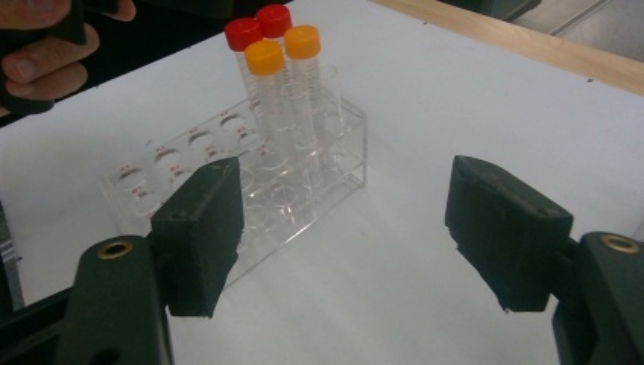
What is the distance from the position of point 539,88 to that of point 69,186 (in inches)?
17.89

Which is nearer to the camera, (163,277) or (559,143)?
(163,277)

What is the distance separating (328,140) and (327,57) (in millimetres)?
229

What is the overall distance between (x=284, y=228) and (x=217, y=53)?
0.29 meters

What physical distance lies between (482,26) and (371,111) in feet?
0.84

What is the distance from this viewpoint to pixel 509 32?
43.4cm

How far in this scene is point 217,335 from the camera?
20.3cm

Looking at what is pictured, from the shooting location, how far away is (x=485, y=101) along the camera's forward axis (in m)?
0.32

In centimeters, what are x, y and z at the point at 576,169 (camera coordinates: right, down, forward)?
(20.0, -1.0, 25.7)

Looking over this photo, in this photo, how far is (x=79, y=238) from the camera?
0.850 feet

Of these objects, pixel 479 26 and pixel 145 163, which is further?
pixel 479 26

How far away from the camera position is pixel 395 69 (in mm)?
367

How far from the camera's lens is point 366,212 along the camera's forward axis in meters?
0.25

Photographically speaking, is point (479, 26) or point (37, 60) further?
point (479, 26)

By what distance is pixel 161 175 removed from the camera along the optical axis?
0.20 m

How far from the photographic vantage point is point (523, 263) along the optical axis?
7.3 centimetres

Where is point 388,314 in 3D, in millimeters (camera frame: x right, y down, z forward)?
(40, 81, 202)
